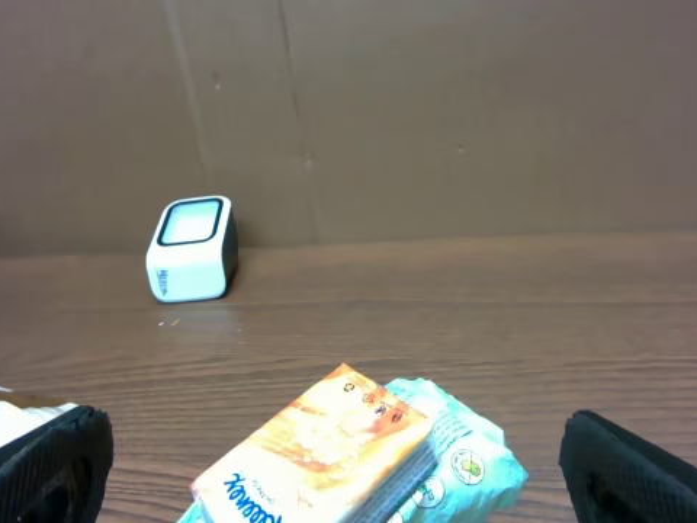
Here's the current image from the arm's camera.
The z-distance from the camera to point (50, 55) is 24 in.
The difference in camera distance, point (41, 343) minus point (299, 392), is 5 in.
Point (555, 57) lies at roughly 20 in from the camera.
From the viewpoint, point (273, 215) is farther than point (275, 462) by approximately 19 in.
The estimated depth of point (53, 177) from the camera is 27 in.
